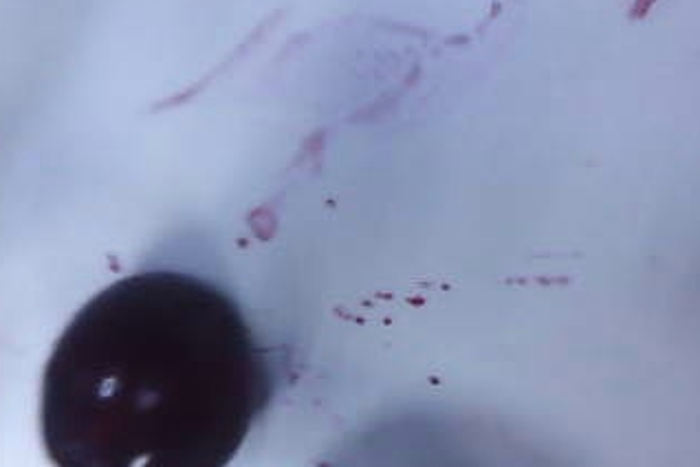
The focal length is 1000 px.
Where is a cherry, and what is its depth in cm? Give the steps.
Position in the image: (150, 379)
Opposite edges: (45, 389), (254, 389)
Apparent span = 254 − 45 = 209 px
True span ≈ 2.7 cm
Distance from the camera = focal length × true span / apparent span = 1000 × 2.7 / 209 = 12.9 cm
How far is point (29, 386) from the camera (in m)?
0.150
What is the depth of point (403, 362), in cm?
13.9
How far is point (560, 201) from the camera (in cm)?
13.3
